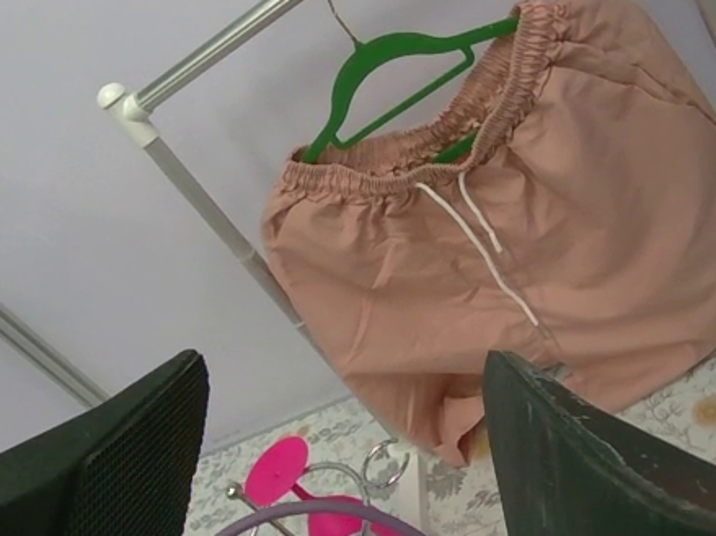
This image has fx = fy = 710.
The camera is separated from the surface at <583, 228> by 0.677m.
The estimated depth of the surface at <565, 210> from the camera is 0.669m.
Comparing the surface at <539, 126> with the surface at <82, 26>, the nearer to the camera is the surface at <539, 126>.
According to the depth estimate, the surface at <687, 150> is 0.611m from the camera.
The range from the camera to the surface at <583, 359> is 0.774m.
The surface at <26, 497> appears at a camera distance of 0.073m.
